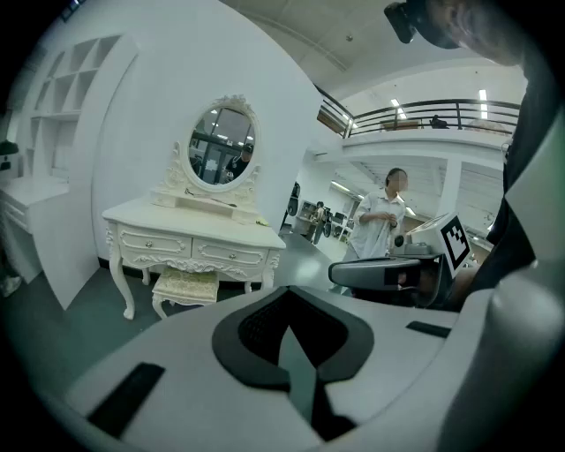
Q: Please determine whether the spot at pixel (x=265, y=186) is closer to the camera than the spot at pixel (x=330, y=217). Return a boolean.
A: true
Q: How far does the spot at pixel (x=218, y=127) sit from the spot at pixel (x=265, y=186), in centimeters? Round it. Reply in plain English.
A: A string stretched from the spot at pixel (x=265, y=186) to the spot at pixel (x=218, y=127) would measure 56 centimetres.
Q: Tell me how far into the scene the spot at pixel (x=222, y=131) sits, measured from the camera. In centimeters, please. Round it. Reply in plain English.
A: The camera sees the spot at pixel (x=222, y=131) at a depth of 78 centimetres.
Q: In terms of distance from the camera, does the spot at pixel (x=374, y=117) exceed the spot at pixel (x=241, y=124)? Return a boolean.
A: true
